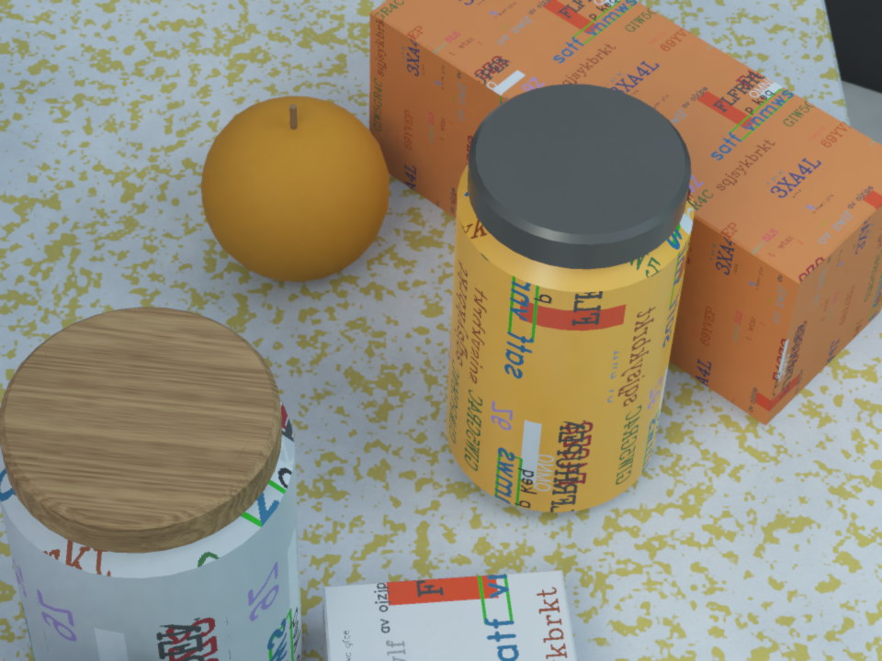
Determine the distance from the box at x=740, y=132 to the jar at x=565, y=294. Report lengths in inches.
5.3 inches

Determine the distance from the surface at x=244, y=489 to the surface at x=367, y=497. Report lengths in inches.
6.4 inches

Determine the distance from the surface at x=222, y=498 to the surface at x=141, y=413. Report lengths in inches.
1.4 inches

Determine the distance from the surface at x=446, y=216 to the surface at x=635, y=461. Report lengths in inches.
5.7 inches

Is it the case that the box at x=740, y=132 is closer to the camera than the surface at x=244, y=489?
No

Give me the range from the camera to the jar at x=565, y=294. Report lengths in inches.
That's 25.8 inches.

